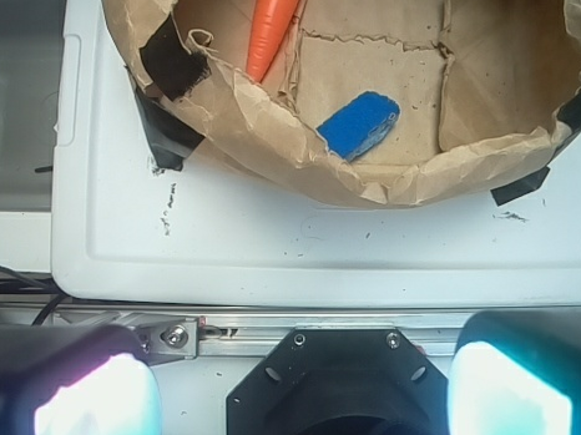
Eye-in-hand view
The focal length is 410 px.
* **depth reading for pixel <75, 28>:** 0.296 metres
* **farthest of pixel <417, 343> and pixel <11, 34>:** Pixel <11, 34>
* **nearer item, pixel <567, 70> vs pixel <216, 329>:** Pixel <567, 70>
* **depth to pixel <35, 95>:** 0.333 metres
* **range to pixel <383, 29>:** 0.291 metres
